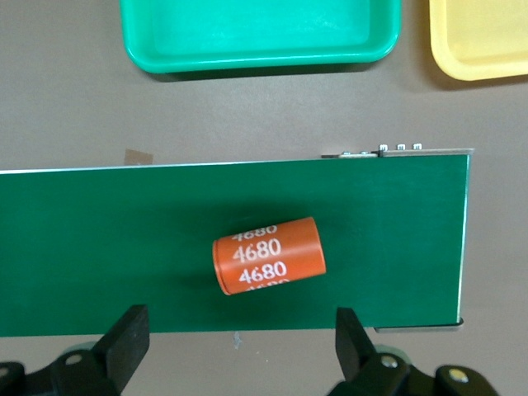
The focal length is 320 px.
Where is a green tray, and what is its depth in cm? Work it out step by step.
Position in the image: (259, 49)
Endpoints: (123, 37), (398, 37)
Size in the image = 398 − 123 = 275 px
Real size ≈ 25.2 cm
Distance from the camera = focal length × real size ÷ size in the image = 320 × 25.2 ÷ 275 = 29.3 cm
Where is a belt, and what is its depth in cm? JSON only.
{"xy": [396, 239], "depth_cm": 27.0}
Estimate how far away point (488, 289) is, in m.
0.35
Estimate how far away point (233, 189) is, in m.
0.26
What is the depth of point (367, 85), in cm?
31.6
